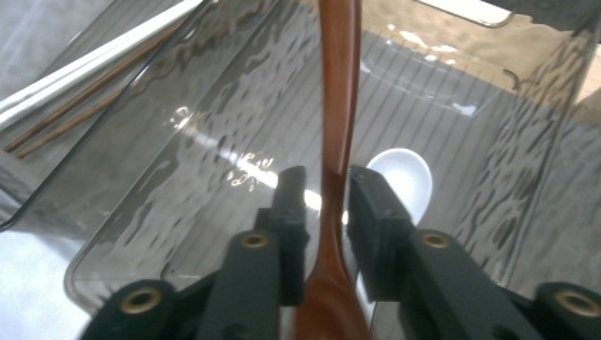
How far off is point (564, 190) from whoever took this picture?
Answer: 19.8 centimeters.
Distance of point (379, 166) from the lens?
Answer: 18.9 centimeters.
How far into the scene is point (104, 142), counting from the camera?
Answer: 15.6 centimeters.
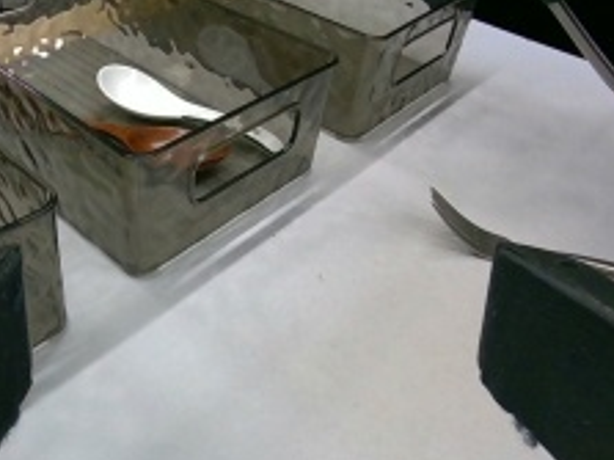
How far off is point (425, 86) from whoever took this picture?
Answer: 47.7 centimeters.
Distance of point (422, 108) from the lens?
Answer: 47.3 centimeters.
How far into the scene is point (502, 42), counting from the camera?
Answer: 58.8 centimeters.
